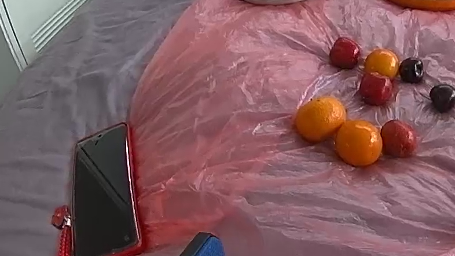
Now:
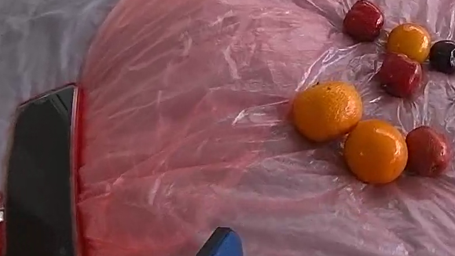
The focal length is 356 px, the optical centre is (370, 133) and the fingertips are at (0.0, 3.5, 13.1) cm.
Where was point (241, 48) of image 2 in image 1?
[253, 83]
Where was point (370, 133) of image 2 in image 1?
[352, 129]
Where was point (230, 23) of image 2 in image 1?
[242, 66]
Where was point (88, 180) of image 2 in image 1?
[145, 185]
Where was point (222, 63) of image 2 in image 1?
[240, 94]
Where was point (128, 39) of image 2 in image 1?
[165, 86]
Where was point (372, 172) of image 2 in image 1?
[356, 157]
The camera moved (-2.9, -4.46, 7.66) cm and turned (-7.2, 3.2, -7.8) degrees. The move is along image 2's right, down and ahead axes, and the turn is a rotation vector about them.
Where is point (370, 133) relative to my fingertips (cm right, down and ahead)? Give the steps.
Same point in image 1: (352, 129)
Lens distortion: small
Corrected for the turn = (352, 129) rotated by (7.2, -3.2, 7.8) degrees = (336, 80)
Disparity in y = 80 - 133 = -53 px
Pixels from centre = 80 - 133 = -53 px
Depth = (focal length × move down - pixels from centre × move ahead) / disparity = (356 × (-4.46) - (-53) × 7.66) / (-53) = (-1587.76 - (-405.98)) / (-53) = -1181.78 / (-53) = 22.3 cm
Right of the camera = (x - centre x) × depth / focal length = (370 - 370) × 22.3 / 356 = 0.0 cm
Down from the camera = (y - centre y) × depth / focal length = (133 - 133) × 22.3 / 356 = 0.0 cm
Offset = (right, down, depth) - fingertips = (0.0, 0.0, 22.3) - (0.0, 3.5, 13.1) = (0.0, -3.5, 9.2) cm
If I closed now, would that point be between the fingertips? no
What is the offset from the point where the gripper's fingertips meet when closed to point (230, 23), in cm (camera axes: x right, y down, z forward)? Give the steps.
Same point in image 1: (242, 66)
Lens distortion: too large to triangulate
Depth ≈ 25.1 cm
Right of the camera ≈ -10.9 cm
Down from the camera ≈ -8.5 cm
Offset = (right, down, depth) - fingertips = (-10.9, -8.5, 25.1) - (0.0, 3.5, 13.1) = (-10.9, -12.0, 12.0) cm
If I closed now, would that point be between the fingertips? no
